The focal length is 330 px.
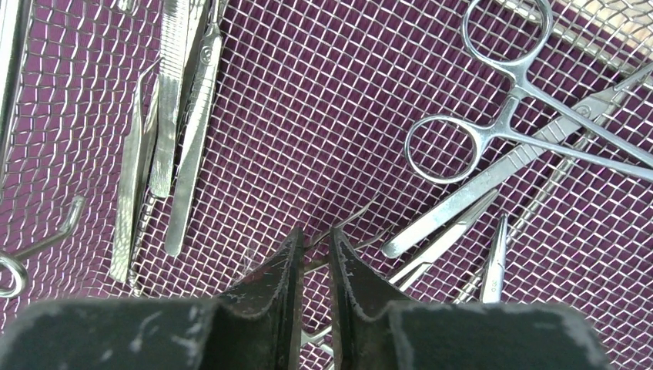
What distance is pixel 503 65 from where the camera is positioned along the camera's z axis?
12.1 cm

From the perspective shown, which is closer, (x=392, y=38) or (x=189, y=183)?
(x=392, y=38)

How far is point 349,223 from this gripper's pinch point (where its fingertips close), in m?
0.016

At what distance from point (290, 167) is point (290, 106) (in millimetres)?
27

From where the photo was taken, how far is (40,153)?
10.6cm

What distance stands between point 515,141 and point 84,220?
0.190m

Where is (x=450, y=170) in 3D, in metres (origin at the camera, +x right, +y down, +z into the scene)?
(0.053, -0.007, 0.143)

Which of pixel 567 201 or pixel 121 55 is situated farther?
pixel 567 201

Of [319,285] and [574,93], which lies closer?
[574,93]

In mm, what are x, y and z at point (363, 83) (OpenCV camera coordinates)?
(15, -42, 135)

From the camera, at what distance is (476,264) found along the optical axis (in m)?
0.153

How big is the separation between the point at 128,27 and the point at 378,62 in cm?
9.2

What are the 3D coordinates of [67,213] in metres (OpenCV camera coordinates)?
(-0.102, 0.011, 0.130)

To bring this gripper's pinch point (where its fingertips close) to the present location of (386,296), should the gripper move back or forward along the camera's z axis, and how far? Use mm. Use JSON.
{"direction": "back", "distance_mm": 74}

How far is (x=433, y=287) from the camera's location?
15.9cm

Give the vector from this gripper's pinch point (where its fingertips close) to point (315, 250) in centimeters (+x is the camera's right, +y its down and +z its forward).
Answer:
(-0.2, 1.0, 1.0)

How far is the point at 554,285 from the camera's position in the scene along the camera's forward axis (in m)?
0.151

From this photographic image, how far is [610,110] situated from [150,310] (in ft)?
0.548

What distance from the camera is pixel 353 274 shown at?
9.1 cm

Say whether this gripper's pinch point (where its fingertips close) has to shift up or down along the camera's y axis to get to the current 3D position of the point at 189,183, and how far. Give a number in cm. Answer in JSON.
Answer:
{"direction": "up", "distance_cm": 2.2}

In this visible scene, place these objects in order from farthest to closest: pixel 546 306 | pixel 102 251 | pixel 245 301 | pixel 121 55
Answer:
pixel 102 251
pixel 121 55
pixel 245 301
pixel 546 306

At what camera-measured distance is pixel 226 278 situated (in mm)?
170

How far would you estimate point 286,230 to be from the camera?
0.159m

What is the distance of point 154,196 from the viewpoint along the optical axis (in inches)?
6.29

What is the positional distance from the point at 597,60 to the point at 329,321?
160 millimetres

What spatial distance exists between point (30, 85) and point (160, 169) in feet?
0.210

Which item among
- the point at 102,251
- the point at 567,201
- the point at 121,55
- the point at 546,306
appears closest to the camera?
the point at 546,306
